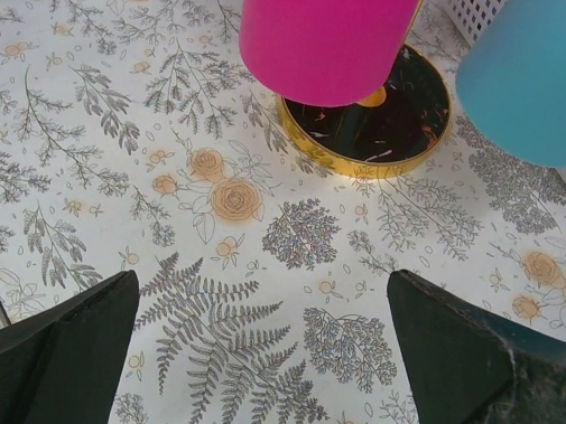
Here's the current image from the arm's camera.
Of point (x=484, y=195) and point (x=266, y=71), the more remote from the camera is point (x=484, y=195).
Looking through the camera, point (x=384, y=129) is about 37.4 cm away.
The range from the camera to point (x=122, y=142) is 35.9 cm.
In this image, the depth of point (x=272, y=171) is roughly 36.5 cm.
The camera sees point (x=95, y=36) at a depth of 40.7 cm.
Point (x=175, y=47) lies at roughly 41.2 cm from the camera.
